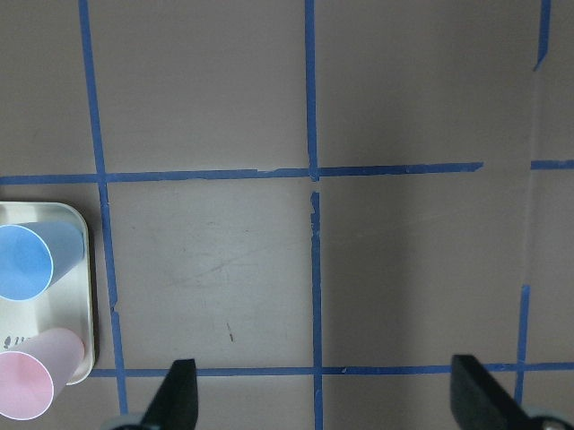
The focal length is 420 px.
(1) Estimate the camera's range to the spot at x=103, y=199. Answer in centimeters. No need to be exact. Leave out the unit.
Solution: 48
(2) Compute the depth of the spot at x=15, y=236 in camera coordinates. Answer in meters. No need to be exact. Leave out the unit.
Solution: 0.43
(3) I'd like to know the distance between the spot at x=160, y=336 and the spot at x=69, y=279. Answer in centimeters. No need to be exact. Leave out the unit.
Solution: 13
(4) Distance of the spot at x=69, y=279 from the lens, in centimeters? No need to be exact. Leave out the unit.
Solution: 49
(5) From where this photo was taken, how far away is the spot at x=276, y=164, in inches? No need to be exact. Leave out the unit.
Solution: 18
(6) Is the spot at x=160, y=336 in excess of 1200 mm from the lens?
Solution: No
